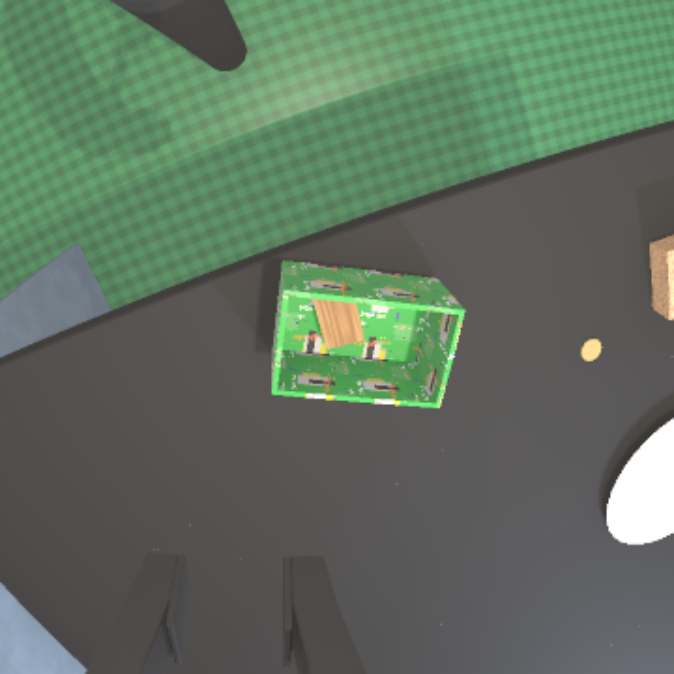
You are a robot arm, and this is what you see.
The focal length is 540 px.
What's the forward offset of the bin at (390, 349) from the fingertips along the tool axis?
31.9cm more.
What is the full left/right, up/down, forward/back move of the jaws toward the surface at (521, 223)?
21.9cm to the right, 3.7cm up and 32.0cm forward, relative to the hand.
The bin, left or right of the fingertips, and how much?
11.1cm to the right, roughly.
